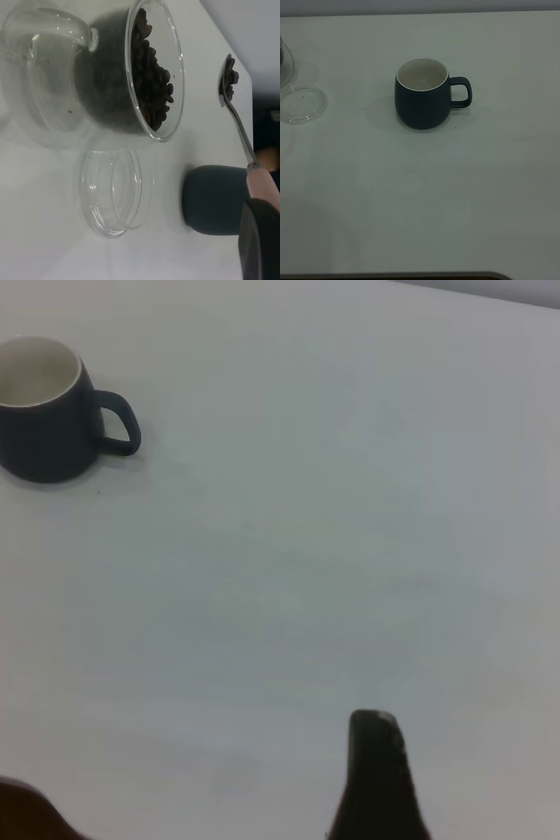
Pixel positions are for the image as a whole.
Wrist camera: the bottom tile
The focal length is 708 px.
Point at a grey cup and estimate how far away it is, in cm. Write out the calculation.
Location: (36, 409)
Endpoints: (23, 337), (79, 475)
Apparent span = √((79 − 23)² + (475 − 337)²) = 149 px
Actual span ≈ 11.5 cm
Distance = focal length × actual span / apparent span = 708 × 11.5 / 149 = 54.6 cm
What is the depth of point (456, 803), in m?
0.458
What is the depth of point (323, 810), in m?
0.455
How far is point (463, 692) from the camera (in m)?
0.499
